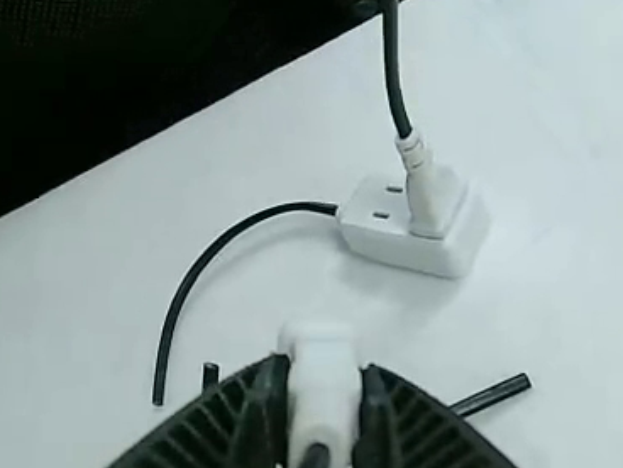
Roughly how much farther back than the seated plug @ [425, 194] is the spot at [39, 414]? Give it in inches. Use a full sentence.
The extra depth of the spot at [39, 414] over the seated plug @ [425, 194] is 3.0 inches.

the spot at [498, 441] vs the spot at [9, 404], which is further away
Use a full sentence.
Of the spot at [498, 441] and the spot at [9, 404], the camera is farther from the spot at [9, 404].

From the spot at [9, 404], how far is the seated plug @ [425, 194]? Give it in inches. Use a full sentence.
The straight-line distance between the spot at [9, 404] and the seated plug @ [425, 194] is 8.2 inches.

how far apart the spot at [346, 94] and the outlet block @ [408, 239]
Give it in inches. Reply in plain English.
Straight-line distance, the spot at [346, 94] to the outlet block @ [408, 239]: 4.4 inches.

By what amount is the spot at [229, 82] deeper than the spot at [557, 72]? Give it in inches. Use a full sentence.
Along the optical axis, the spot at [229, 82] lies beyond the spot at [557, 72] by 11.3 inches.

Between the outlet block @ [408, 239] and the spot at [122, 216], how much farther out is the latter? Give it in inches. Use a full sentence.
Measured from the camera, the spot at [122, 216] sits behind the outlet block @ [408, 239] by 4.4 inches.

